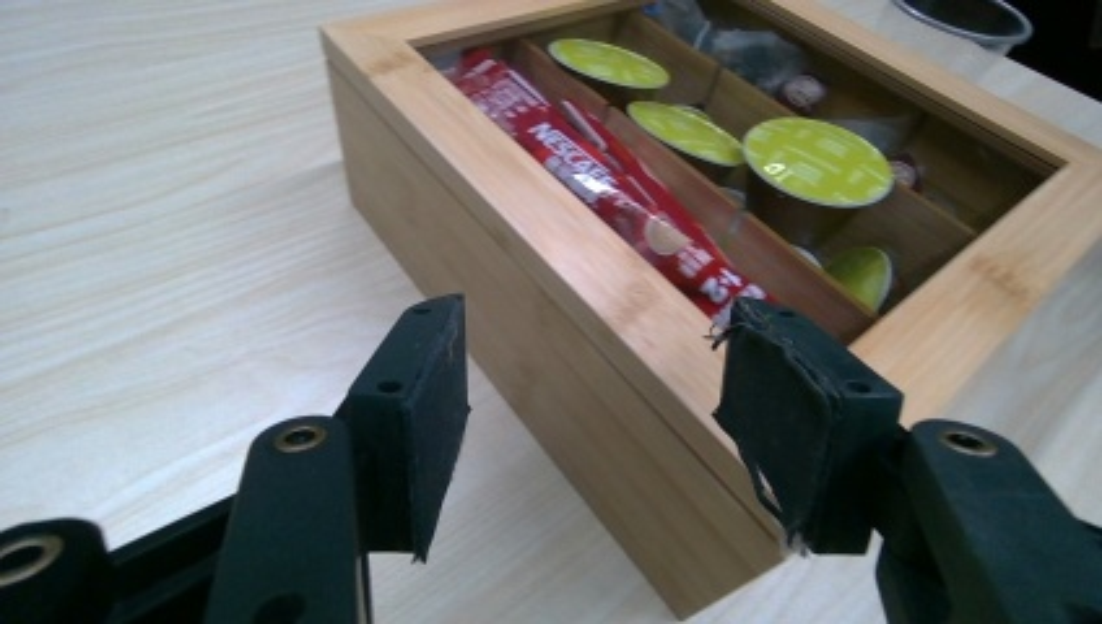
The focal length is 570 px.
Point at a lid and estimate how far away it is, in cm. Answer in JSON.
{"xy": [809, 157], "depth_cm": 20.7}
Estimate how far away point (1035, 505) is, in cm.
5.7
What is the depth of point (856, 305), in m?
0.171
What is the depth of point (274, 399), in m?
0.207
